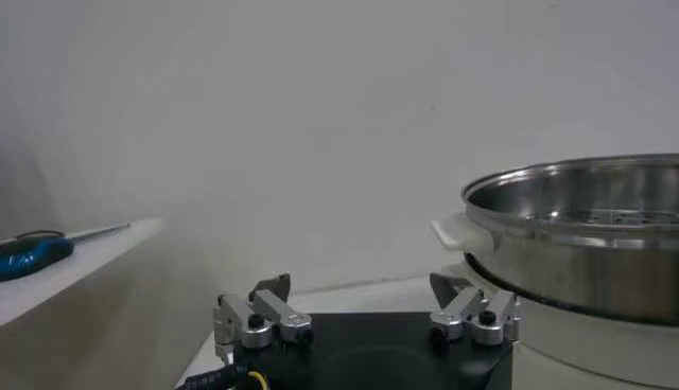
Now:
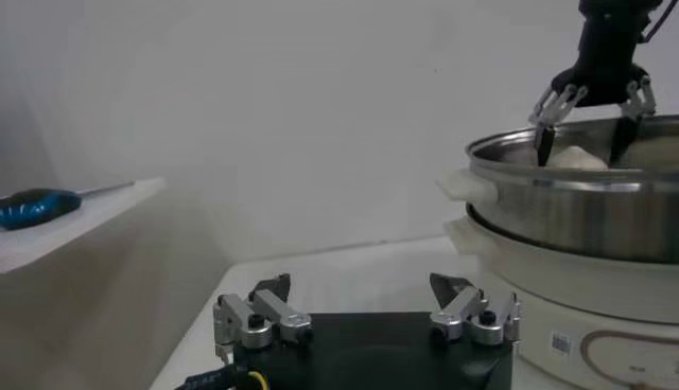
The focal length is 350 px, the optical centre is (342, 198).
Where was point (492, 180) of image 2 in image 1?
[488, 228]
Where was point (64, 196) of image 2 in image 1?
[55, 244]
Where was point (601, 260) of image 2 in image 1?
[605, 320]
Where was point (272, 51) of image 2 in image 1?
[269, 91]
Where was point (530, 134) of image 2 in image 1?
[530, 172]
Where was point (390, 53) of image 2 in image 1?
[387, 91]
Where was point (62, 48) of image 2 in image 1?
[66, 93]
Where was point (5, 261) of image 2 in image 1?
out of view
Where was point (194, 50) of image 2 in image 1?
[193, 92]
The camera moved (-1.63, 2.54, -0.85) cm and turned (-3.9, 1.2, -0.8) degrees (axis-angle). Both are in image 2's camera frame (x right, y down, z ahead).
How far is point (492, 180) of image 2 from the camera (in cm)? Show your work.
Match in image 1: (488, 228)
Lens distortion: small
Without the rotation = (488, 228) rotated by (3.9, -1.2, 0.8) degrees = (479, 206)
Shift in y = 206 − 180 = 26 px
Pixels from centre = 206 − 198 = 8 px
Depth = (focal length × move down − pixels from centre × move ahead) ÷ shift = (350 × 2.54 − 8 × (-0.85)) ÷ 26 = (889 − (-6.8)) ÷ 26 = 895.8 ÷ 26 = 34.5 cm
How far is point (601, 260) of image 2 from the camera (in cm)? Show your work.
Match in image 1: (605, 320)
Lens distortion: small
Without the rotation = (605, 320) rotated by (3.9, -1.2, 0.8) degrees = (587, 296)
Shift in y = 296 − 260 = 36 px
Pixels from centre = 296 − 198 = 98 px
Depth = (focal length × move down − pixels from centre × move ahead) ÷ shift = (350 × 2.54 − 98 × (-0.85)) ÷ 36 = (889 − (-83.3)) ÷ 36 = 972.3 ÷ 36 = 27.0 cm
